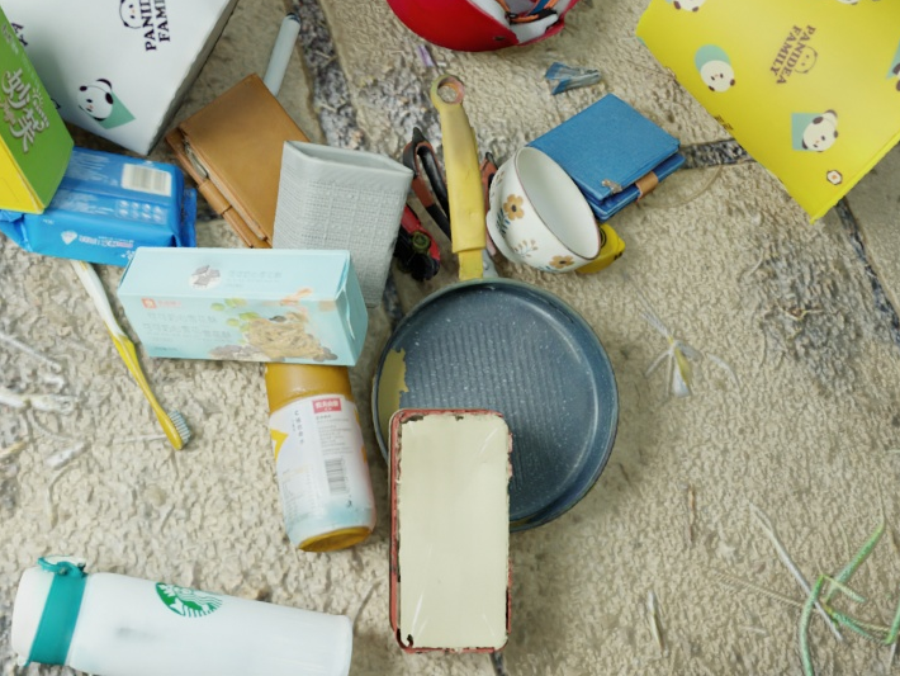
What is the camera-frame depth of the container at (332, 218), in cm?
92.4
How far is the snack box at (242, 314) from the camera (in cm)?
86.2
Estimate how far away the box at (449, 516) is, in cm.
83.7
